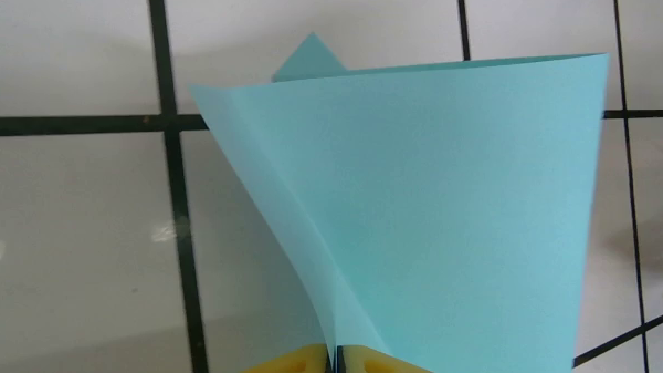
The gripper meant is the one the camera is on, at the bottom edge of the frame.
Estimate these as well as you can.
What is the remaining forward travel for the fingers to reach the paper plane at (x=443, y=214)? 5.9 centimeters
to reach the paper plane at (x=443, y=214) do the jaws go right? yes
